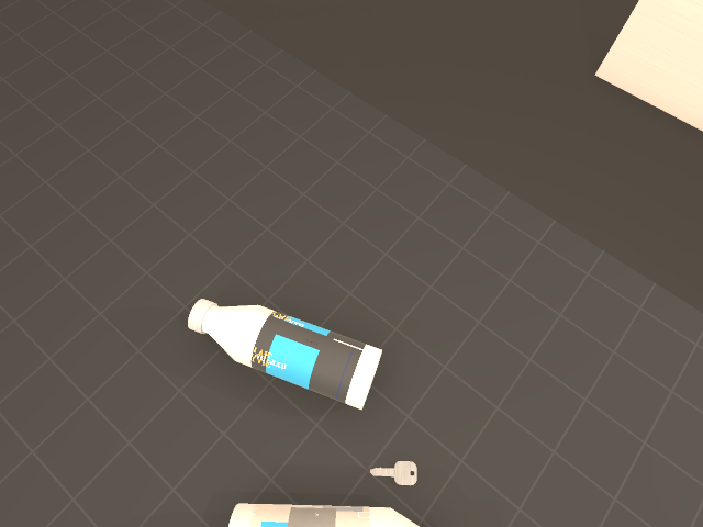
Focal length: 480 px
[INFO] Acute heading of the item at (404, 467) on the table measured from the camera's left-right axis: 3 deg
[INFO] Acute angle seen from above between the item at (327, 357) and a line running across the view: 20 deg
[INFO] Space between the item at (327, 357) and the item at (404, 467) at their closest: 5.0 centimeters
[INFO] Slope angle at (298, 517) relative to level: 51 deg
